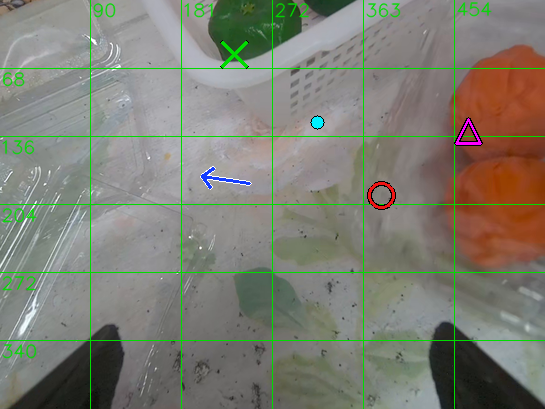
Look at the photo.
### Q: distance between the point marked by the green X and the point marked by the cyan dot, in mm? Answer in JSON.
{"value_mm": 82}

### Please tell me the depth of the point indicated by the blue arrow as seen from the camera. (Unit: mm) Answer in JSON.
{"value_mm": 251}

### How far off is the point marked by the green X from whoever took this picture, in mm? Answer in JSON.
{"value_mm": 237}

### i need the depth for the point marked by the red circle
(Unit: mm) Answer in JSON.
{"value_mm": 215}

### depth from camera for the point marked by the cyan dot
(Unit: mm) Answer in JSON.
{"value_mm": 245}

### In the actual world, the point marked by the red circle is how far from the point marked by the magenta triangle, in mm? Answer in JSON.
{"value_mm": 66}

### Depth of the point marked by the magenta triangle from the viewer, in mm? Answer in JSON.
{"value_mm": 195}

